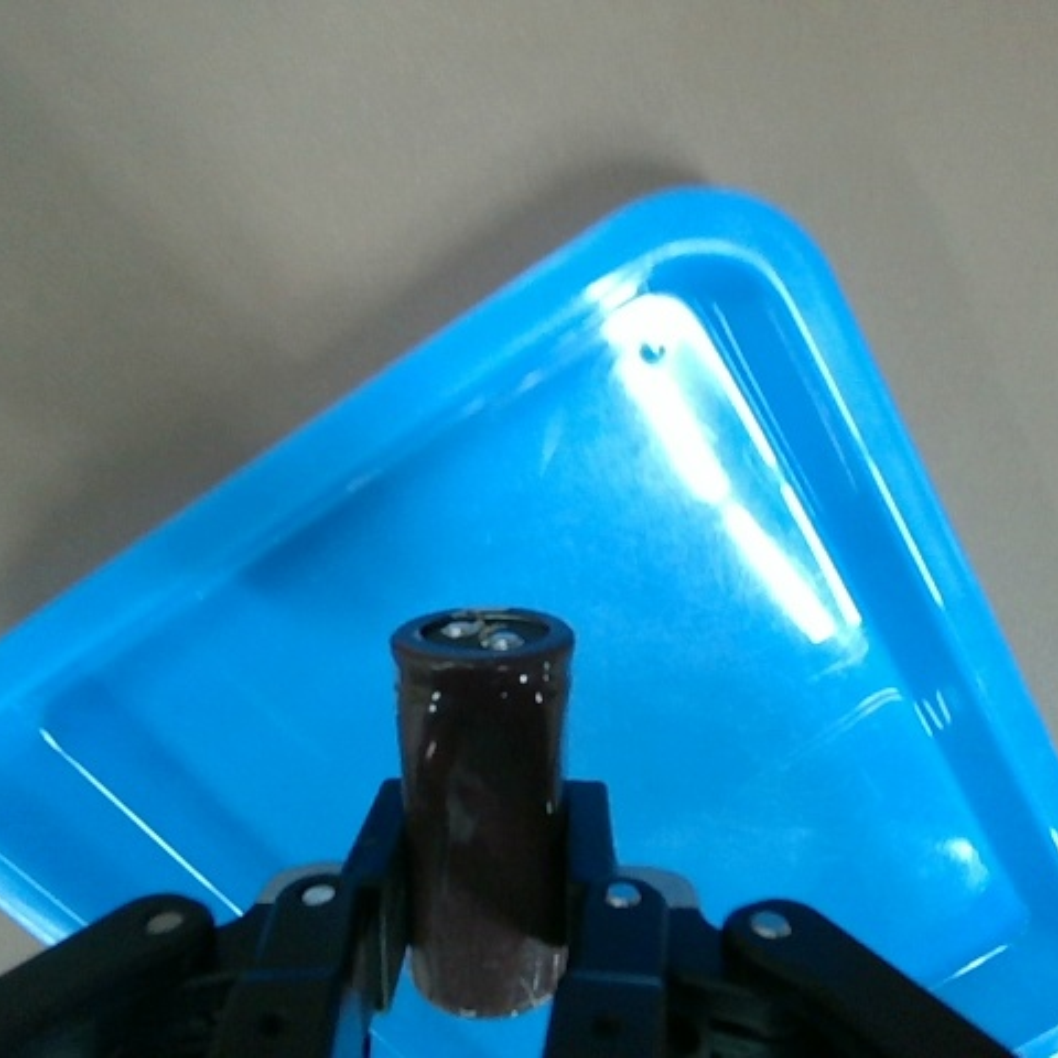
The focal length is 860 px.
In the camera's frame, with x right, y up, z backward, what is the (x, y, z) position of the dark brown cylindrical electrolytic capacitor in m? -0.009, -0.019, -0.126
